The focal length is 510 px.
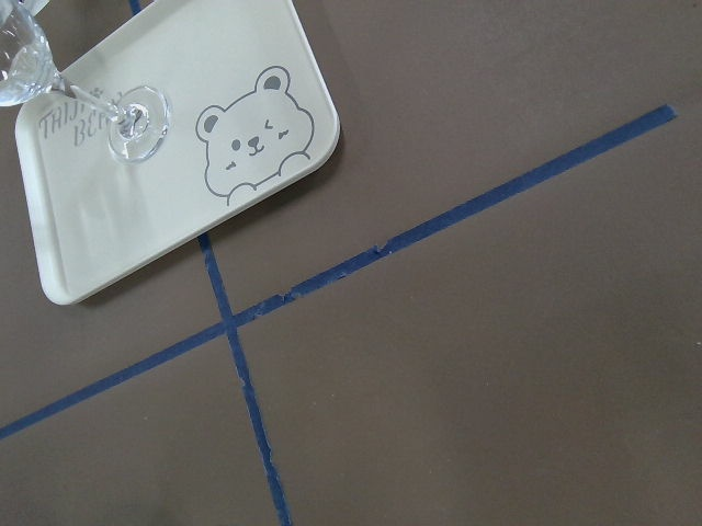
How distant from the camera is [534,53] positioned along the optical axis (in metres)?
0.328

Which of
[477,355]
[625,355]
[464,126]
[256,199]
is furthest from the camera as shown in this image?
[256,199]

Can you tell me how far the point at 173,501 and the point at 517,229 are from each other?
31.9cm

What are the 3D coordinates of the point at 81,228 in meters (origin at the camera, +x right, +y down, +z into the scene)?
(-0.246, -0.030, 0.460)

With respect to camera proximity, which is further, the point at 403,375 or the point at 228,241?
the point at 228,241

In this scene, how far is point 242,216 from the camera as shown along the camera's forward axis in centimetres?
39.7

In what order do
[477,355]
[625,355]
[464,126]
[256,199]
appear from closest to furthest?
[625,355], [477,355], [464,126], [256,199]

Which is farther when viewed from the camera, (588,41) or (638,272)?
(588,41)

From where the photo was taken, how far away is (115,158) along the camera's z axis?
456mm

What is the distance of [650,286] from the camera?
0.284 metres

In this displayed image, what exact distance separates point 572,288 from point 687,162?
0.095 metres

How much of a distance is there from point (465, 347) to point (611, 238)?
0.107 meters

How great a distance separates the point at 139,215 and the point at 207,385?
0.160 m

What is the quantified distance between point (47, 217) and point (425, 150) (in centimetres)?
36.2

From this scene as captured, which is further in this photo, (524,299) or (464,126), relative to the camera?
(464,126)

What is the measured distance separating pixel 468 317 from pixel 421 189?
92 millimetres

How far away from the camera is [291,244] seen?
37.7cm

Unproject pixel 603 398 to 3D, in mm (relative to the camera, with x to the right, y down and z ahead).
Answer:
(142, 77, 285)

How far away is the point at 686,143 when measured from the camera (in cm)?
28.8

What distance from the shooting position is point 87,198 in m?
0.464

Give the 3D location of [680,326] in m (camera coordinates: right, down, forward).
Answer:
(0.179, 0.035, 0.276)

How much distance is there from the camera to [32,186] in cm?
48.4

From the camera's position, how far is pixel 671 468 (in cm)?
26.8
